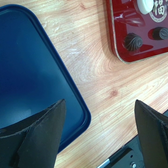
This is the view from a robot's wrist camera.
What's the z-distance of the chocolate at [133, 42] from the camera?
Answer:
Roughly 244 millimeters from the viewpoint.
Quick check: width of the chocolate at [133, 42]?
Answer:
roughly 29 millimeters
